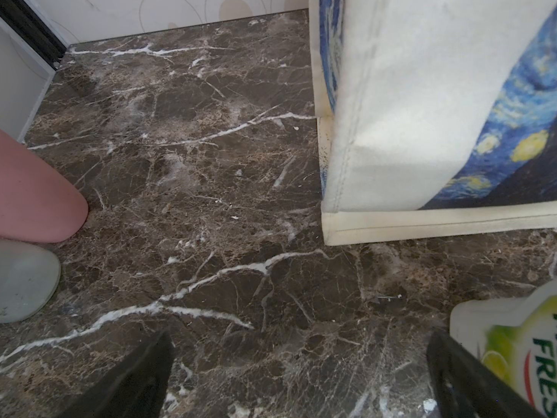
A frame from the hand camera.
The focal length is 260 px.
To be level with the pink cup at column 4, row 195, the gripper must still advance 115 mm.
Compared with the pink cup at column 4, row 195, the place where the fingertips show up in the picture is lower.
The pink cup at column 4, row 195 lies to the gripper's left.
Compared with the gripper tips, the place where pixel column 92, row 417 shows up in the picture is lower.
